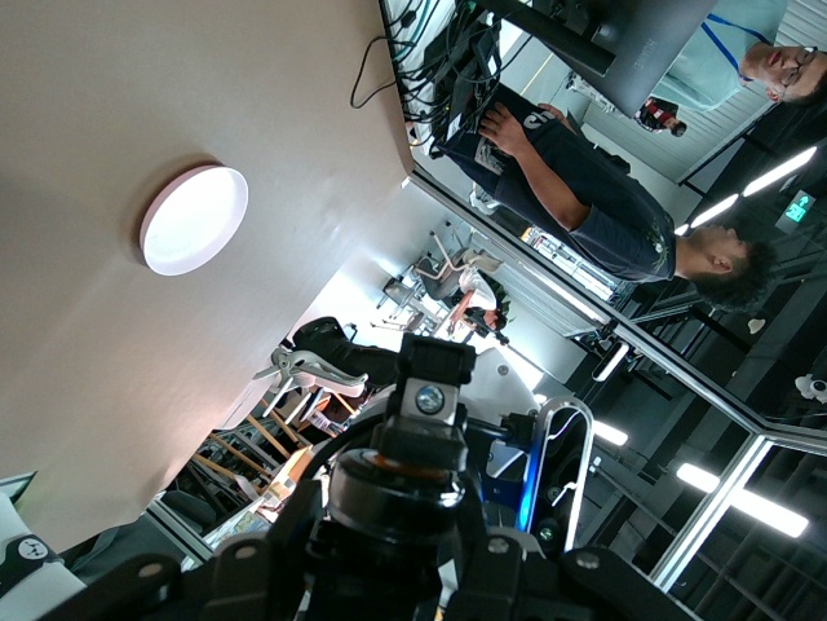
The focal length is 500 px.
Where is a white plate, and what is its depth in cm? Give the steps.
Pixel: (194, 219)
Edge pixels: (146, 264), (239, 172)
Size in the image = √((239 − 146)² + (264 − 172)²) = 131 px
Actual size ≈ 17.8 cm
Depth = focal length × actual size ÷ size in the image = 500 × 17.8 ÷ 131 = 67.9 cm
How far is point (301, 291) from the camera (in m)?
1.228
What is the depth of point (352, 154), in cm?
100.5
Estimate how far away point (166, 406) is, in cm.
100.2
